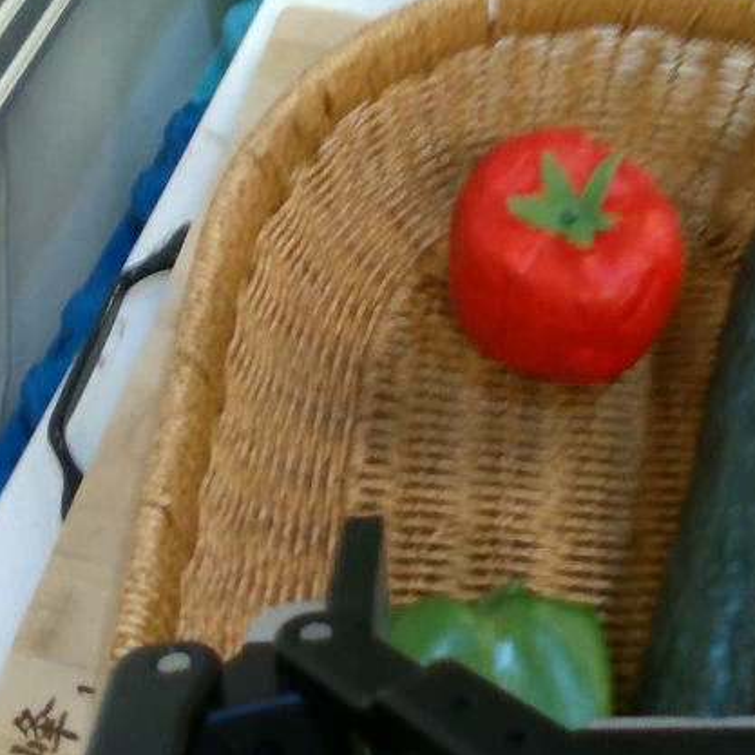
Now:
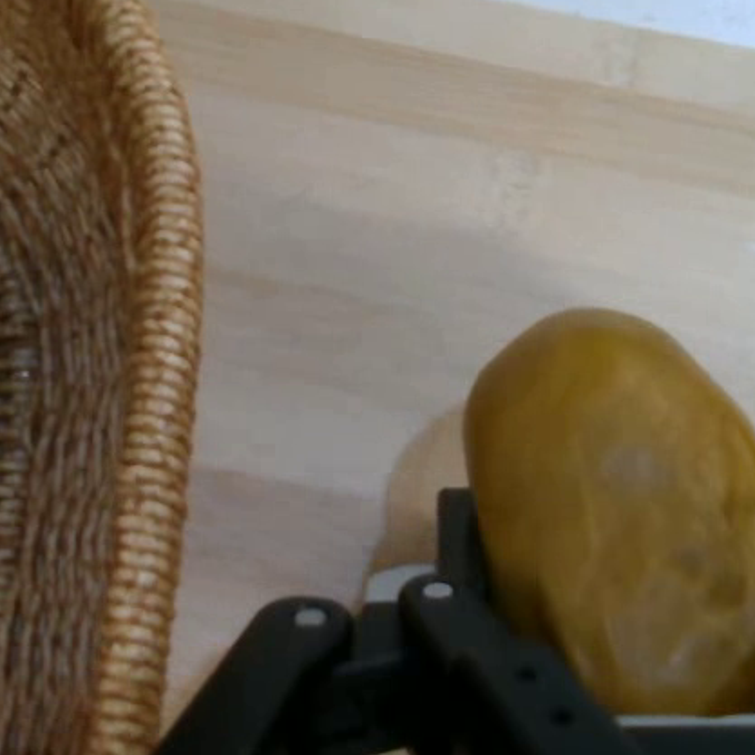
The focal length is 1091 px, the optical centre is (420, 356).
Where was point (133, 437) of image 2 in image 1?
out of view
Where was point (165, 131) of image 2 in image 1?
out of view
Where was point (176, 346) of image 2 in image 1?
out of view
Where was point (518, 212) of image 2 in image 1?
out of view
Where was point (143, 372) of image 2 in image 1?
out of view
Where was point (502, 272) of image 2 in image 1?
out of view
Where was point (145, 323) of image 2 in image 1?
out of view
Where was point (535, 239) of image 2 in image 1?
out of view
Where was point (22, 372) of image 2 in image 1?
out of view
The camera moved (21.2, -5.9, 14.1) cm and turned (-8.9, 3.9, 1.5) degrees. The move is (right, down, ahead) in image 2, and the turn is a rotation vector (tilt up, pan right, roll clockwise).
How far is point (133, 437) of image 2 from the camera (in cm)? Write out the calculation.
In image 1: out of view, so can't triangulate
Estimated depth: about 17.2 cm
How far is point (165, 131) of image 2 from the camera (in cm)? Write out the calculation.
In image 1: out of view, so can't triangulate
Estimated depth: about 19.0 cm
